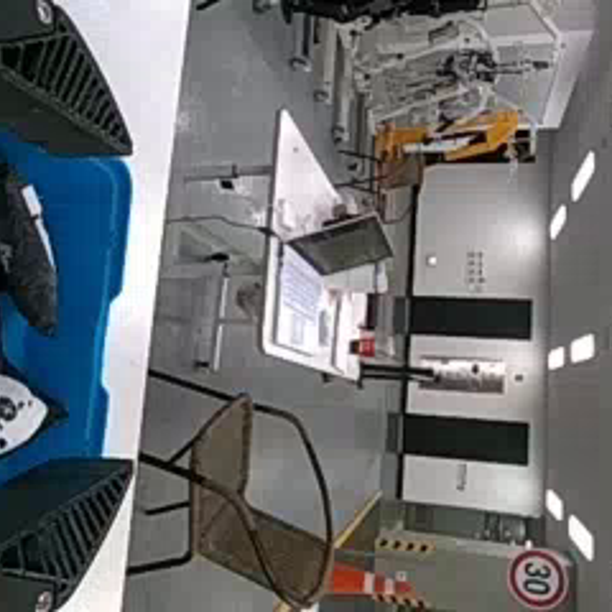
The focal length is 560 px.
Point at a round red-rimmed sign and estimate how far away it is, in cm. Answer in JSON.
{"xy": [536, 572], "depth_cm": 433.1}
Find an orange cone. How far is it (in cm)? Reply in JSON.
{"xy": [355, 580], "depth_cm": 446.8}
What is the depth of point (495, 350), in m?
9.033
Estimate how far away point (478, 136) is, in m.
6.313
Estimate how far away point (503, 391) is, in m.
9.182
